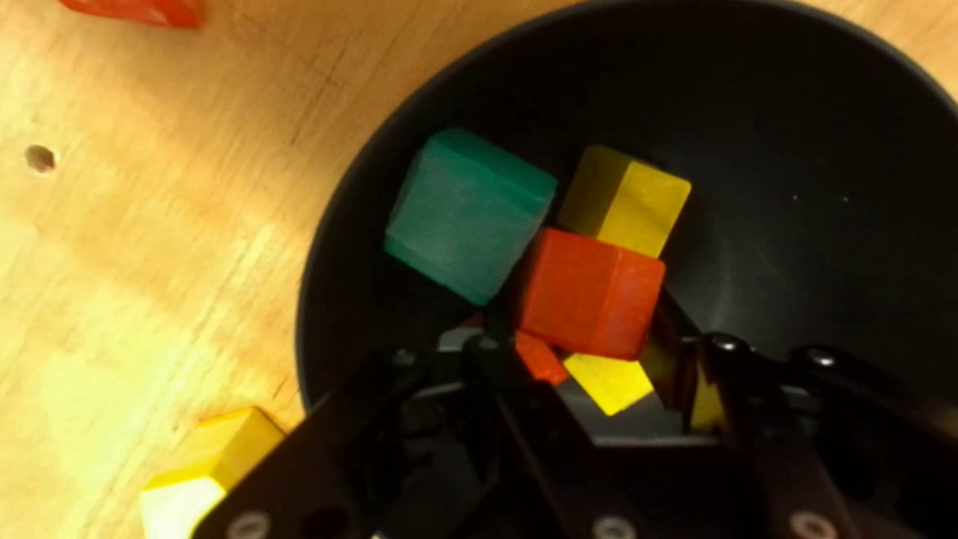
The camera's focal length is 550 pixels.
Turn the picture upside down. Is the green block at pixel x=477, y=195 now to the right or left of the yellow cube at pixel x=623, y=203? right
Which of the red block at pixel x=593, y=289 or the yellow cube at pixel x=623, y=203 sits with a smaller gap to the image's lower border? the red block
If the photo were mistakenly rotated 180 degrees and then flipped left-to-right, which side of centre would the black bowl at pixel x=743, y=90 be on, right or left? right
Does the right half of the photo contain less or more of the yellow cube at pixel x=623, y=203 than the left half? more
